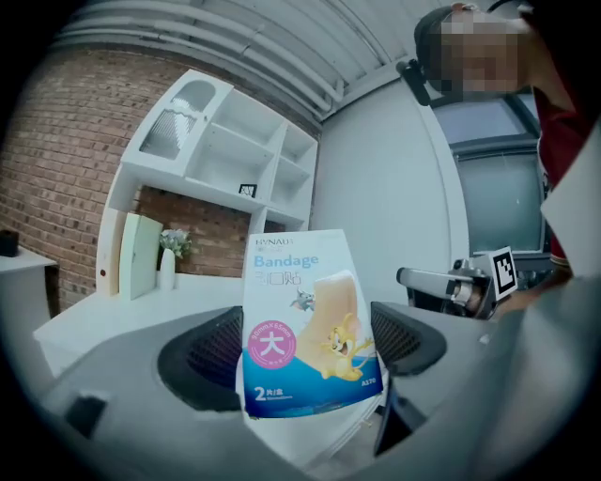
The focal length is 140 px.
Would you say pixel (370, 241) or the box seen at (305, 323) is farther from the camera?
pixel (370, 241)
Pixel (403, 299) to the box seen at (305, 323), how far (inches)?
34.7 in
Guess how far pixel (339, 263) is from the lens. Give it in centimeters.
10.0 cm
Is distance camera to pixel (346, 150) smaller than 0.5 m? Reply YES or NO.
NO
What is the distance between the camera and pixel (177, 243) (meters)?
0.563 m
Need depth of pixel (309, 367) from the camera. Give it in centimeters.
6.2 cm
